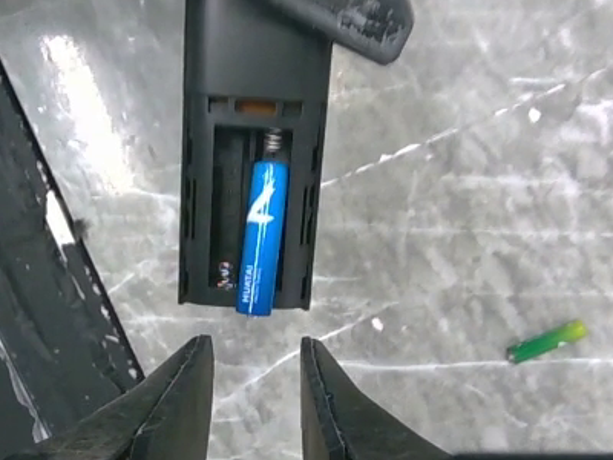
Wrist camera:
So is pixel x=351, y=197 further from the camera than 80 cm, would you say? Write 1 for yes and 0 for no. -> 0
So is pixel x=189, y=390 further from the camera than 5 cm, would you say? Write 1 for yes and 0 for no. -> 1
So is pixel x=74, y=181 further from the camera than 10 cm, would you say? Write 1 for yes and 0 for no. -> 1
